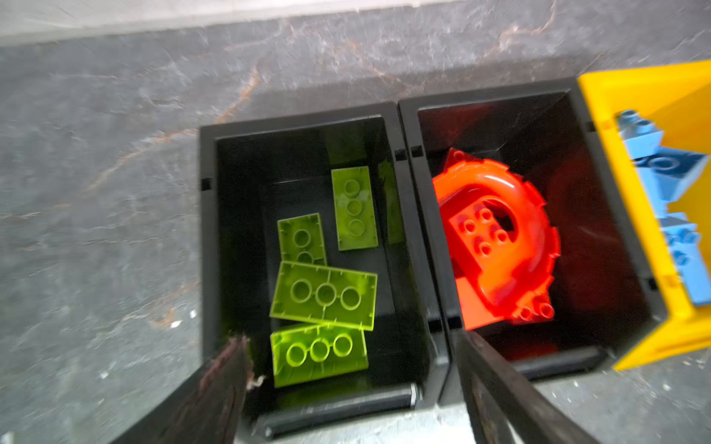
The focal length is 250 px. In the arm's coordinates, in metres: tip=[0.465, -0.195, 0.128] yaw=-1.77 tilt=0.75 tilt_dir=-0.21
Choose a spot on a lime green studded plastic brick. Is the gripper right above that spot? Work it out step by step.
Lime green studded plastic brick: at (319, 295)
Where the gripper would land: (352, 329)
Gap right in the image ≈ -0.021 m
Gap up in the image ≈ 0.019 m
Image right, in the arm's axes = (cos(yaw), sin(yaw)) = (cos(-1.77), sin(-1.77)) = (-0.198, -0.980)
Image up, in the arm's axes = (-sin(yaw), cos(yaw)) = (0.980, -0.198)
Move = gap right × image right + gap up × image up = -0.021 × (-0.198, -0.980) + 0.019 × (0.980, -0.198) = (0.023, 0.017) m
New position = tip + move = (0.465, -0.195) + (0.023, 0.017) = (0.488, -0.178) m
Distance to move = √(0.023² + 0.017²) = 0.029 m
Lined up (within 0.02 m)? 0.029 ≥ 0.02, so no
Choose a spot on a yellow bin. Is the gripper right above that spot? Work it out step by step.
Yellow bin: at (635, 85)
Where the gripper would land: (352, 329)
Gap right in the image ≈ 0.190 m
Gap up in the image ≈ 0.144 m
Image right, in the arm's axes = (cos(yaw), sin(yaw)) = (cos(-1.77), sin(-1.77)) = (-0.198, -0.980)
Image up, in the arm's axes = (-sin(yaw), cos(yaw)) = (0.980, -0.198)
Move = gap right × image right + gap up × image up = 0.190 × (-0.198, -0.980) + 0.144 × (0.980, -0.198) = (0.103, -0.215) m
New position = tip + move = (0.465, -0.195) + (0.103, -0.215) = (0.568, -0.410) m
Distance to move = √(0.103² + (-0.215)²) = 0.238 m
Lined up (within 0.02 m)? 0.238 ≥ 0.02, so no
